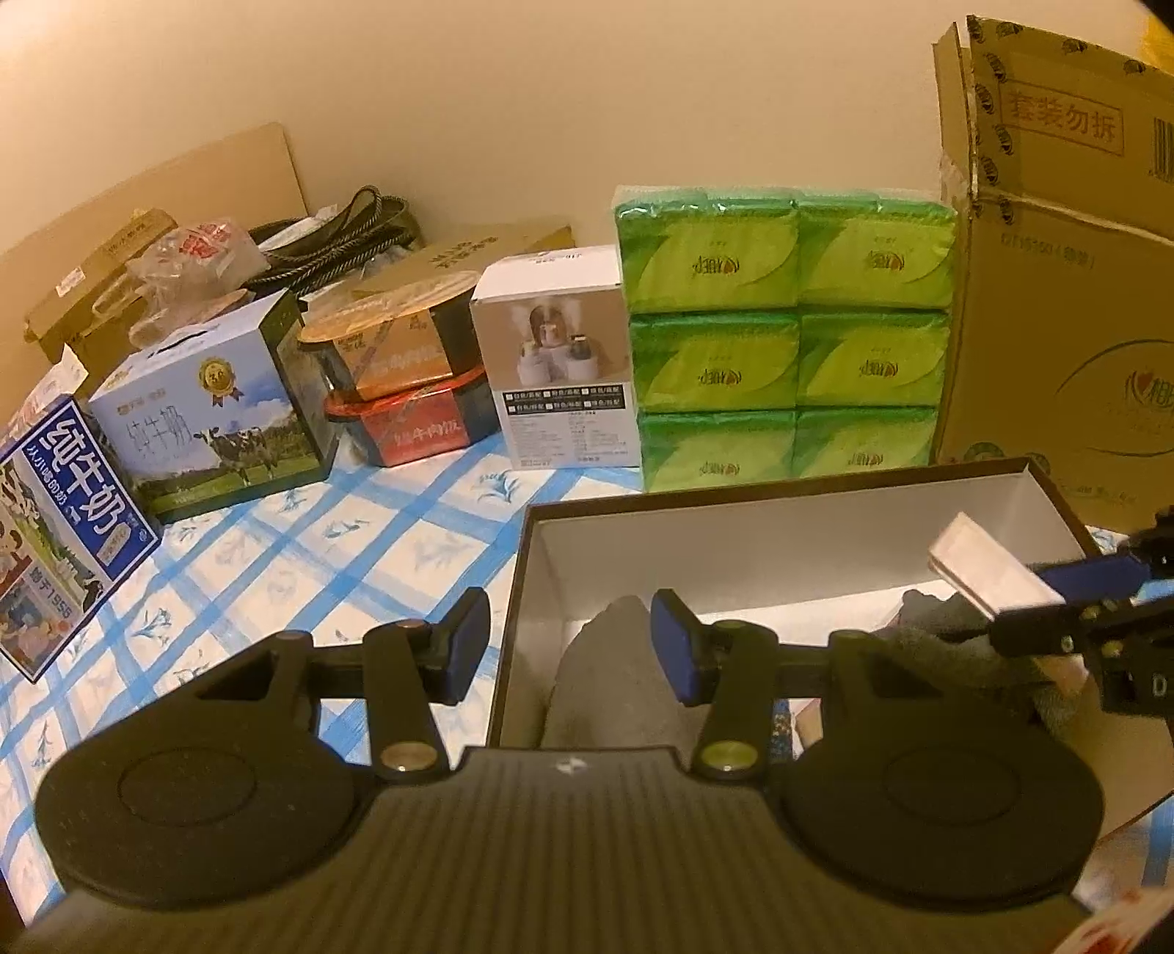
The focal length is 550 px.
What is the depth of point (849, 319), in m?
0.364
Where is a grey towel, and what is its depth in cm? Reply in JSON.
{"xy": [610, 683], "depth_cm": 26.8}
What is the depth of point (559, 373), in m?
0.470
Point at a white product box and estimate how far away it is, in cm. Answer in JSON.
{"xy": [558, 382], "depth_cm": 47.7}
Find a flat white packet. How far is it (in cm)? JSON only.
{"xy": [984, 566], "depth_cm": 16.4}
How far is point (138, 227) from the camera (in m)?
0.847
